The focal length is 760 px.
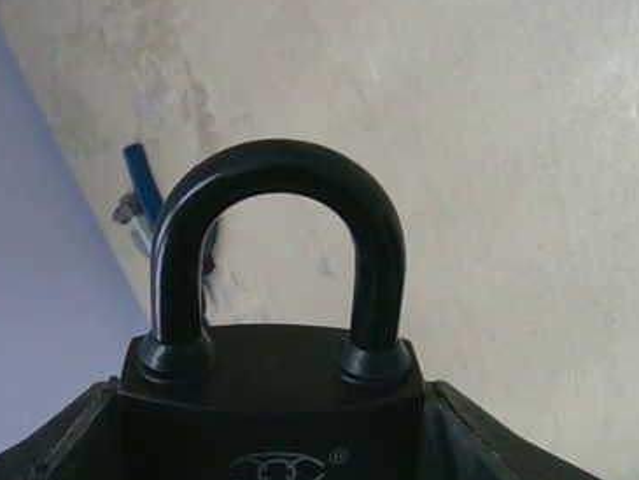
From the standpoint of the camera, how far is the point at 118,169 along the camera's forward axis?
69.7cm

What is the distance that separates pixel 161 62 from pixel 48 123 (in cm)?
27.8

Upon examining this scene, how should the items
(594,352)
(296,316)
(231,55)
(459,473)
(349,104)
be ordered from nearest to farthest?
(459,473) < (594,352) < (349,104) < (231,55) < (296,316)

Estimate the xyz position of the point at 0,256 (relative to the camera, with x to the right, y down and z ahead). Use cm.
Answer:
(-32.3, 1.7, 75.4)

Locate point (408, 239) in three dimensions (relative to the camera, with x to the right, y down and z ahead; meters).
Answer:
(0.049, 0.000, 0.430)

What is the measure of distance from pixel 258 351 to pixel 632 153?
0.23 meters

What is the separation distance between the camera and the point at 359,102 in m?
0.42

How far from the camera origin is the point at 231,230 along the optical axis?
579 millimetres

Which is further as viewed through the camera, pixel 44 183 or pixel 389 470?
pixel 44 183

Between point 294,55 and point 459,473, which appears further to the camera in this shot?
point 294,55

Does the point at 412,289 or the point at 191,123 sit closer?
the point at 412,289

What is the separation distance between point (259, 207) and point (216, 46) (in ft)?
0.37

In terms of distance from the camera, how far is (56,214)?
2.601 ft

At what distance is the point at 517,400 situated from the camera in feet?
1.36

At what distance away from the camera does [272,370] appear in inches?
5.38

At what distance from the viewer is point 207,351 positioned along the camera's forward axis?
13.5 cm

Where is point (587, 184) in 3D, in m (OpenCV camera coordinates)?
(0.115, -0.024, 0.332)

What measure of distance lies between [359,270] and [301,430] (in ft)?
0.09

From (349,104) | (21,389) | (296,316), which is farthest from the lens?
(21,389)

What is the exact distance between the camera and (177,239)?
121mm

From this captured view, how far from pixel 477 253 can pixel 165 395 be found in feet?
0.95

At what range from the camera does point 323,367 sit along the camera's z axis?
0.14 m

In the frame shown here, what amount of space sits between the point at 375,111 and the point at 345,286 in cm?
13.0
